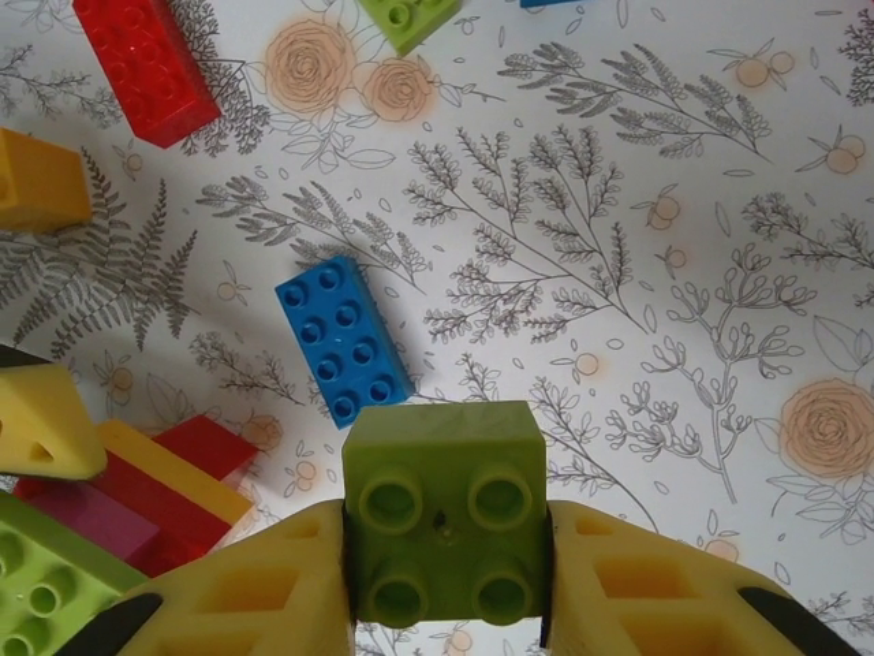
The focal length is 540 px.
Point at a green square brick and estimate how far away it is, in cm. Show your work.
Pixel: (444, 451)
Edge pixels: (444, 404), (450, 619)
Apparent size = sqrt((450 - 444)^2 + (619 - 404)^2) = 215 px
True size ≈ 3.5 cm
Distance = focal length * true size / apparent size = 540 * 3.5 / 215 = 8.8 cm
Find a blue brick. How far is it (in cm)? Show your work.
Pixel: (342, 339)
Edge pixels: (305, 357), (384, 322)
Apparent size = sqrt((384 - 305)^2 + (357 - 322)^2) = 86 px
True size ≈ 3.4 cm
Distance = focal length * true size / apparent size = 540 * 3.4 / 86 = 21.3 cm
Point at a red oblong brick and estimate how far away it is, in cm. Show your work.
Pixel: (144, 62)
Edge pixels: (108, 80), (184, 42)
Apparent size = sqrt((184 - 108)^2 + (80 - 42)^2) = 85 px
True size ≈ 3.5 cm
Distance = focal length * true size / apparent size = 540 * 3.5 / 85 = 22.2 cm
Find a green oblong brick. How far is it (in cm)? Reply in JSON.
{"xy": [41, 588], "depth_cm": 13.6}
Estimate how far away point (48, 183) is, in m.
0.22
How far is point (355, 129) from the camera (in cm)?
22.7
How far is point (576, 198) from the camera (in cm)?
21.6
